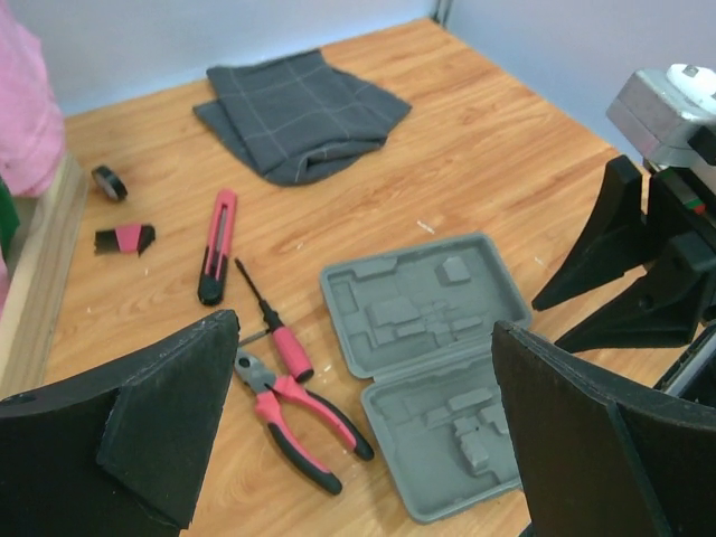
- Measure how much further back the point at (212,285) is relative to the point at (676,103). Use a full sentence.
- The depth of the point at (212,285) minus the depth of the point at (676,103) comes out to 265 mm.
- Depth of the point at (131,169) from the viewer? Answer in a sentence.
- From the viewpoint of this photo, the point at (131,169) is 540 mm away.
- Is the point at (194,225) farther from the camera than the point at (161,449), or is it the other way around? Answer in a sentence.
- For the point at (194,225) versus the point at (161,449), the deeper object is the point at (194,225).
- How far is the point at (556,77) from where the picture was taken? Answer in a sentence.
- The point at (556,77) appears at a camera distance of 765 mm.
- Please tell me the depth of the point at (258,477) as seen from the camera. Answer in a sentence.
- Looking through the camera, the point at (258,477) is about 360 mm away.
